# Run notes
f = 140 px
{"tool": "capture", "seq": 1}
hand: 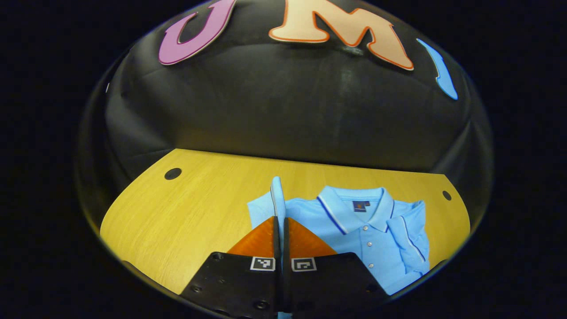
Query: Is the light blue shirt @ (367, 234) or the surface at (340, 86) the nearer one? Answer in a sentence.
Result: The light blue shirt @ (367, 234) is nearer.
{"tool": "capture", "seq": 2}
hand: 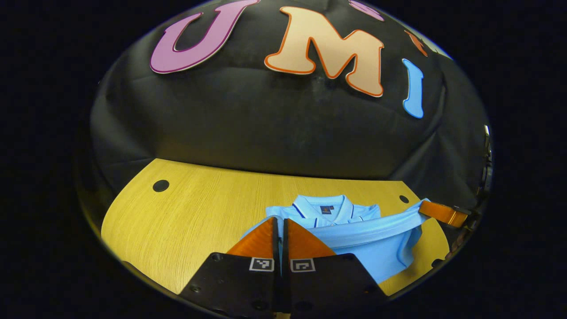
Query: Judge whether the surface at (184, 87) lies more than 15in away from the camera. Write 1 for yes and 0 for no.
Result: 0
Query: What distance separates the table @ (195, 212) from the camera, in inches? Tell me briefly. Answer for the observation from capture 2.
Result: Roughly 9.3in.
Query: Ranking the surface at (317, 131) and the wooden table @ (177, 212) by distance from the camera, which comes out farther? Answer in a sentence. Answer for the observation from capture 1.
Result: The surface at (317, 131) is further.
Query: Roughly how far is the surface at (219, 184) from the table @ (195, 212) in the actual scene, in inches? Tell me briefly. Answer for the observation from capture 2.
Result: Around 4.5in.
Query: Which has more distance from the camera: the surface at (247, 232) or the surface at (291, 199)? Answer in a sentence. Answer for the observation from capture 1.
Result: I think the surface at (291, 199).
